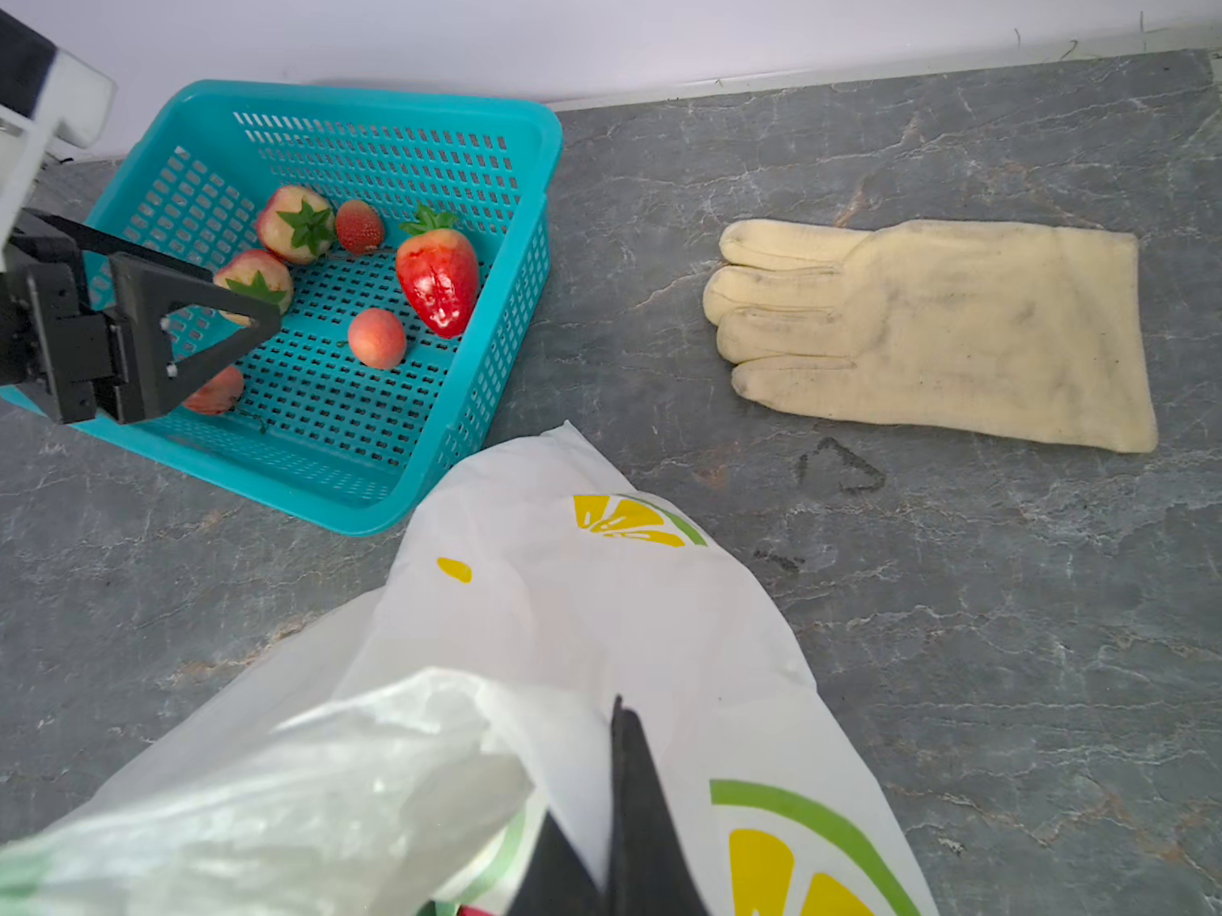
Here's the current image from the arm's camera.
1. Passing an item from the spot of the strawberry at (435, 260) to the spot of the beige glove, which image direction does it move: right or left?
right
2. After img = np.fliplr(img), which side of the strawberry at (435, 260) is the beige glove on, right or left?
left
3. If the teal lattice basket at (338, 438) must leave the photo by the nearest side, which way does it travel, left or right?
left
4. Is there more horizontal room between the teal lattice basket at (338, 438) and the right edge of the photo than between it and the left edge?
yes
